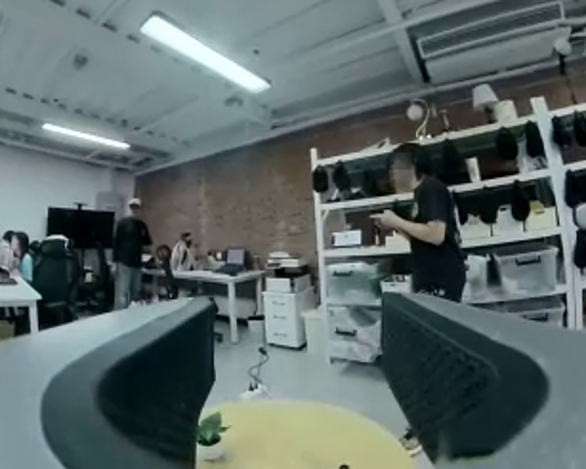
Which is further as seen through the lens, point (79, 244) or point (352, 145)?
point (79, 244)

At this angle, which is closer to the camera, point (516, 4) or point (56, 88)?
point (516, 4)

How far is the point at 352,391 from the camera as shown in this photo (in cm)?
212.2

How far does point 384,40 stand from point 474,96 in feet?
3.261

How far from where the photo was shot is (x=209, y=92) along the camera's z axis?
2.848 metres

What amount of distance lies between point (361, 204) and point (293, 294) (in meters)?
1.197

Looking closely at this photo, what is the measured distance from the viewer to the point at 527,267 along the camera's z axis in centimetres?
175.5

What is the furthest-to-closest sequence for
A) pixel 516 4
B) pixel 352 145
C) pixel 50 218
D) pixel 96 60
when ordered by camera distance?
1. pixel 50 218
2. pixel 352 145
3. pixel 96 60
4. pixel 516 4

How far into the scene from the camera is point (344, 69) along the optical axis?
2.724m

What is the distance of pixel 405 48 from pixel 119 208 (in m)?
5.447

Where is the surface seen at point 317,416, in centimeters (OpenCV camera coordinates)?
(6.0, 48.4, 74.1)

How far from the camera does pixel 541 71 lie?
2.023 metres

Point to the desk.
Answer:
(367, 443)

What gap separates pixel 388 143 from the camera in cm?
244.6

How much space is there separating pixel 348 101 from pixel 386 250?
1.837 meters

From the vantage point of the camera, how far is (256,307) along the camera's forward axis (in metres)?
3.914

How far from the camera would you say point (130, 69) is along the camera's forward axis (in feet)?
8.025

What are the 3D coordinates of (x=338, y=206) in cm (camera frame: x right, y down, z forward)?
(41.8, -24.4, 262.7)
